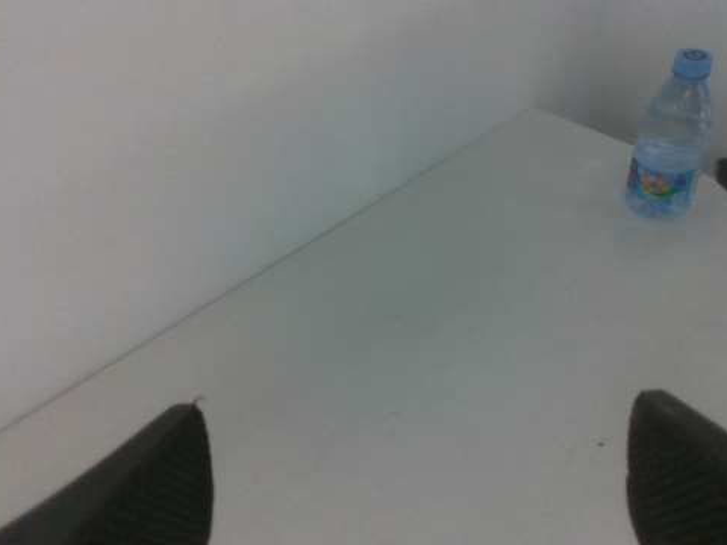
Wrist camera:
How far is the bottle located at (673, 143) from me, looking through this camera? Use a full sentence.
From the viewpoint of this photo, the bottle located at (673, 143) is 62.4 cm away.

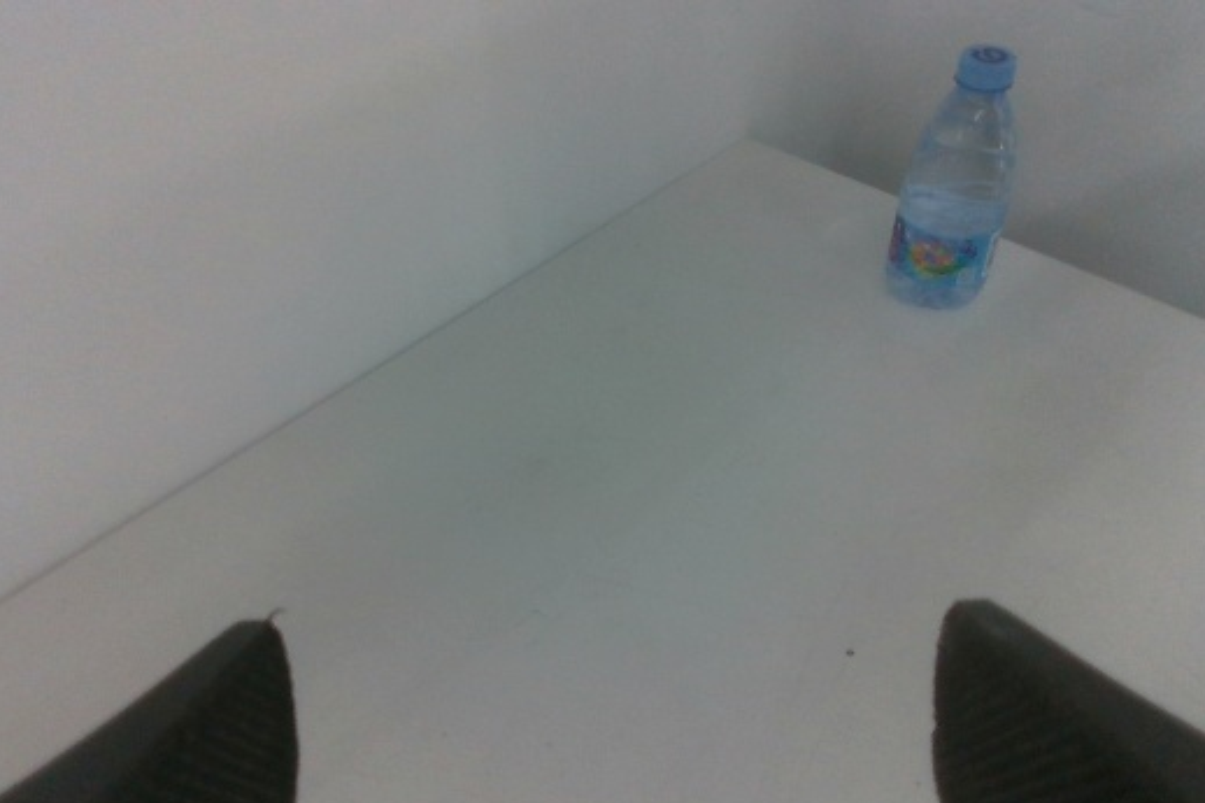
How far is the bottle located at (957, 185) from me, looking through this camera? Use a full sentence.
From the viewpoint of this photo, the bottle located at (957, 185) is 62.3 cm away.

